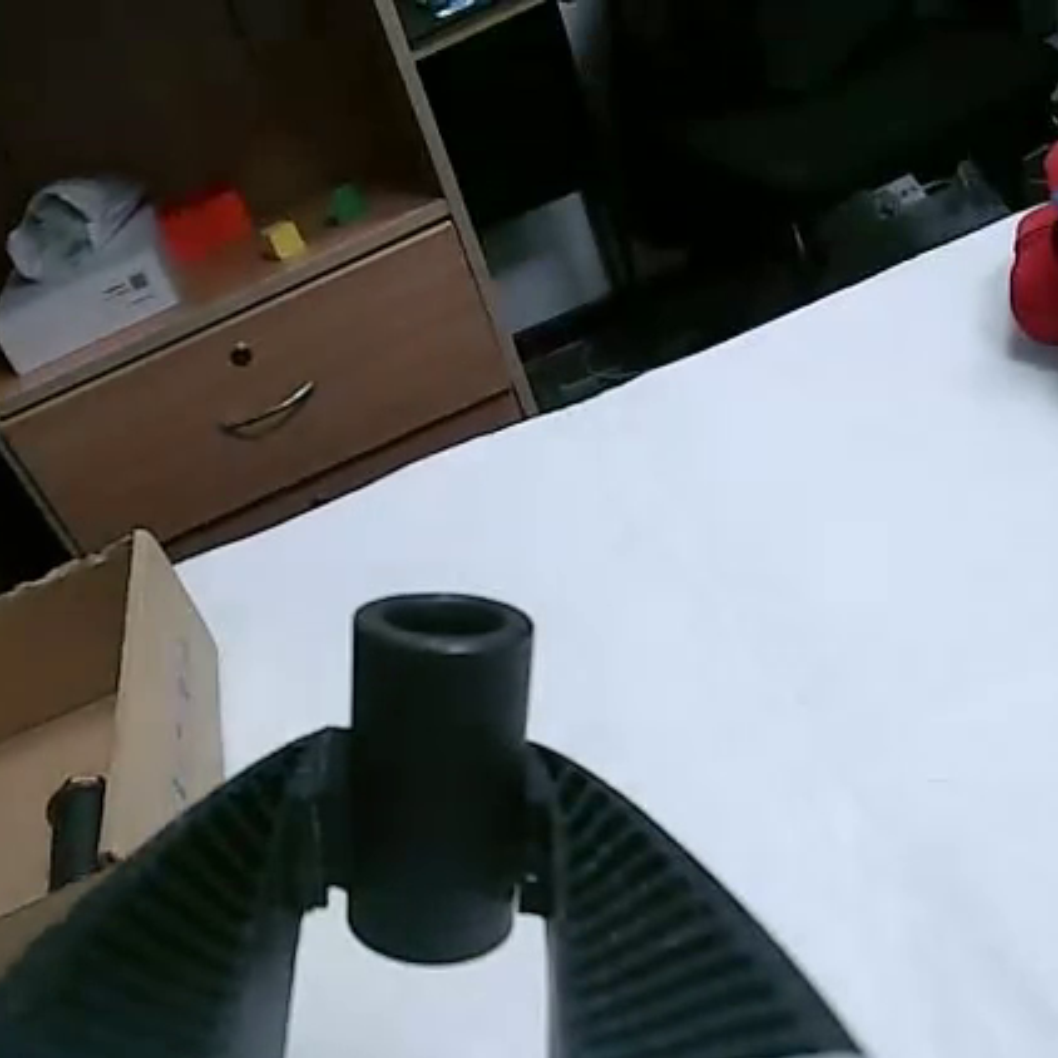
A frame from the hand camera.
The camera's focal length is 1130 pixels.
Query: What 3D move in camera directions (left/right, up/down, forward/back) takes the white box at (83, 282) to the position of the wooden cabinet at (424, 114)?
Result: Right 35.3 cm / up 13.3 cm / back 9.2 cm
Query: Assess: is the drawer at (374, 364) too wide for a finger spread of 8 cm? Return a boolean.
Result: True
Query: Compared with the white box at (83, 282), is the curved metal handle further right or left in the photo?
Result: Right
Query: Could you check if the white box at (83, 282) is to the left or right of the drawer at (374, 364) in this image?
Result: Left
Query: Which way, up or down in the image, would the wooden cabinet at (424, 114) have to slide to end up at the curved metal handle?
Result: Down
Query: For reaching the drawer at (374, 364), does the wooden cabinet at (424, 114) go up or down in the picture?
Result: Down
